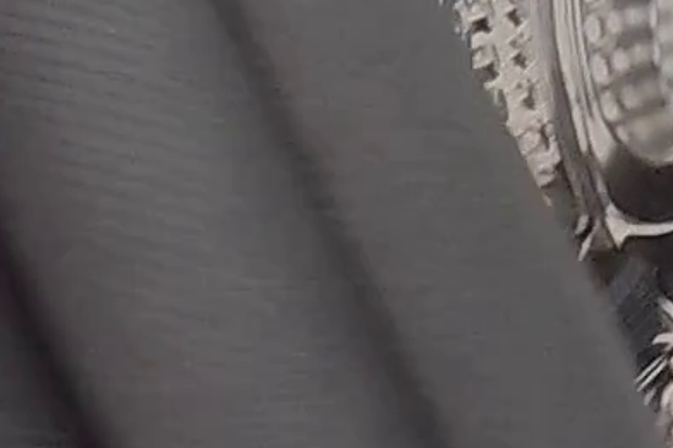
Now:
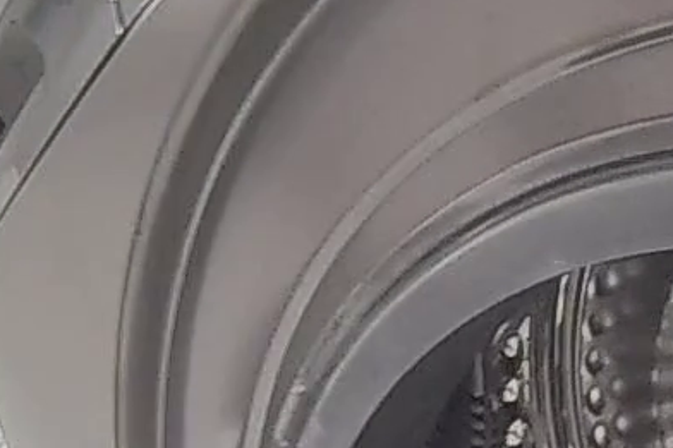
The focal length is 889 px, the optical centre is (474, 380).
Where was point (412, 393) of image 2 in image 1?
out of view
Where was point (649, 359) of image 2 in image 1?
out of view
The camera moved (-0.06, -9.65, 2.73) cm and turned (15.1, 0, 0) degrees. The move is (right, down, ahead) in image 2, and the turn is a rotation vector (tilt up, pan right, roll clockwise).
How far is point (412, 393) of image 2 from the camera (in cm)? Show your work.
In image 1: out of view, so can't triangulate
Estimated depth: about 22.2 cm
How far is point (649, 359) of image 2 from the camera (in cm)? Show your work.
In image 1: out of view, so can't triangulate
Estimated depth: about 50.3 cm
